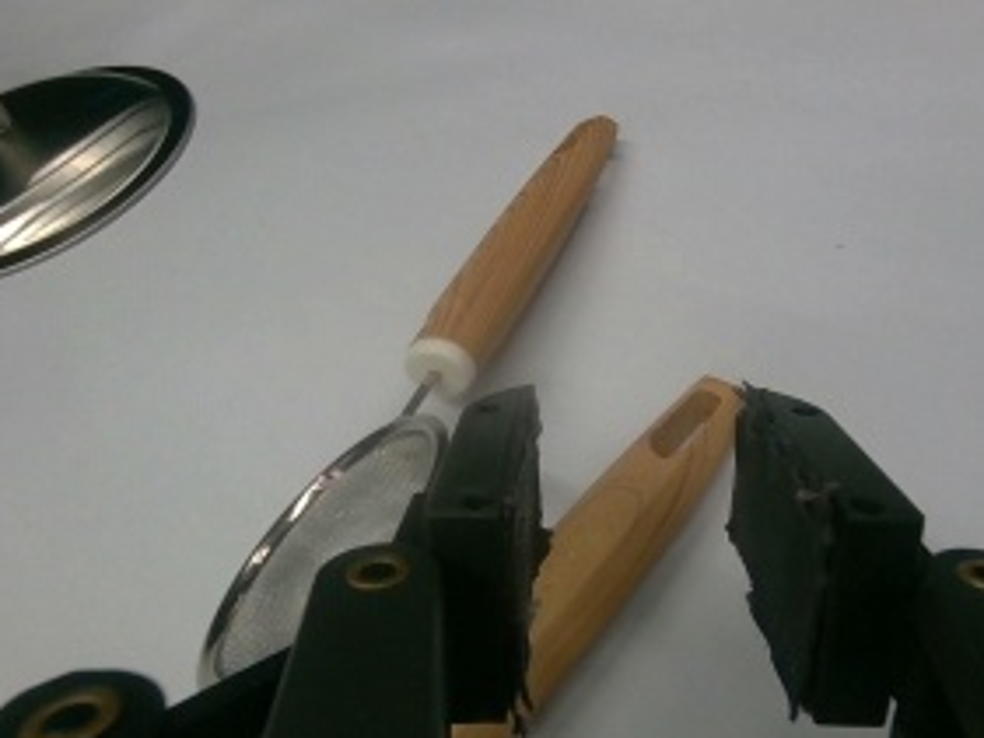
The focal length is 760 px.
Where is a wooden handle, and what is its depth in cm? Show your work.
Location: (477, 306)
Edge pixels: (489, 231), (545, 273)
Apparent size = √((545 − 489)² + (273 − 231)²) = 70 px
Physical size ≈ 1.9 cm
Depth = focal length × physical size ÷ apparent size = 760 × 1.9 ÷ 70 = 20.6 cm
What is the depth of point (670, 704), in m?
0.154
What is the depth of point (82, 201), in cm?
29.4
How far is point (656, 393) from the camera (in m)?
0.201
